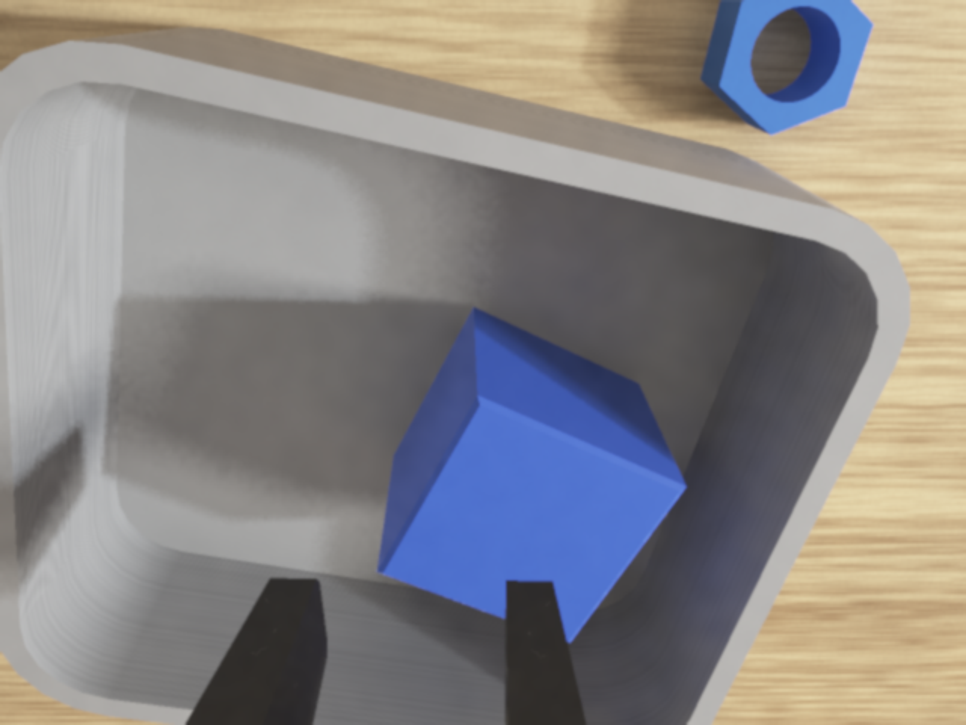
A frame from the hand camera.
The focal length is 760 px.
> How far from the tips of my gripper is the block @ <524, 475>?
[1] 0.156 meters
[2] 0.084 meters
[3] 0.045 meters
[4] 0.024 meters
4
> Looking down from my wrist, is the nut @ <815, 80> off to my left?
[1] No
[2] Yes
1
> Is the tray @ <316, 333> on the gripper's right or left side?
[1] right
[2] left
2
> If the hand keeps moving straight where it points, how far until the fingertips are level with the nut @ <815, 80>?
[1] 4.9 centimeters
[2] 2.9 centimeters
1
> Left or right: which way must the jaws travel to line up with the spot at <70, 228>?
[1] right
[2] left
2
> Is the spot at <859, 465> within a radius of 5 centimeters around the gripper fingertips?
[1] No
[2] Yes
1
